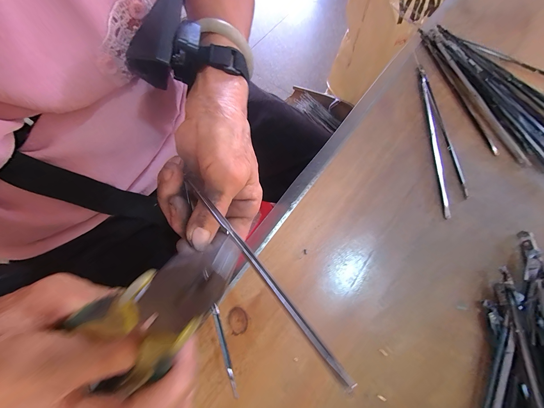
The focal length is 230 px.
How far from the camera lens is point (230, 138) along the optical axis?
6.71 inches

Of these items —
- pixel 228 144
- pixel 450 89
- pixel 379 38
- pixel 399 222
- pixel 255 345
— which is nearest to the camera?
pixel 228 144

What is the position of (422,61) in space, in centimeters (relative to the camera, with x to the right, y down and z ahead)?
(18.4, -17.5, 28.5)

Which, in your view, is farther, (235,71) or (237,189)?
(235,71)

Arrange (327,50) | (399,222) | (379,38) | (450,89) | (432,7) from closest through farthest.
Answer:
(399,222)
(450,89)
(432,7)
(379,38)
(327,50)

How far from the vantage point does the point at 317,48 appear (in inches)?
46.07

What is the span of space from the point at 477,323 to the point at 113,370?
0.834ft

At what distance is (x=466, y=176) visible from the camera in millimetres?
233

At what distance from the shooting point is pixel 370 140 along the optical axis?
0.848 ft

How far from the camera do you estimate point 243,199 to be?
0.188 m

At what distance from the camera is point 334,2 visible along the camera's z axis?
48.55 inches

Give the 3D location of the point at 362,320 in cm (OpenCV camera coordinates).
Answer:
(7.6, 9.7, 19.5)

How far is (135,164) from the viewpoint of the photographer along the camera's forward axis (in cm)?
24.5

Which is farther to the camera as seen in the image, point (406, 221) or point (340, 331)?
point (406, 221)

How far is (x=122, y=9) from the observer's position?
0.188 m

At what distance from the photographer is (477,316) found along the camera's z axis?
193 millimetres

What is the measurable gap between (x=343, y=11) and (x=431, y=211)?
1387mm

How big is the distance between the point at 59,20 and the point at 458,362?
1.253 ft

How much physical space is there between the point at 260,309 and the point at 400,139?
0.739 feet

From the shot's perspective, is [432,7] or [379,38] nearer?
[432,7]

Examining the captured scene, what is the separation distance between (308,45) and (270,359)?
4.579ft

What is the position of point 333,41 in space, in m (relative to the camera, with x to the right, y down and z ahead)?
(0.296, -0.782, 1.125)

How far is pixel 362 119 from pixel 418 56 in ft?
0.384
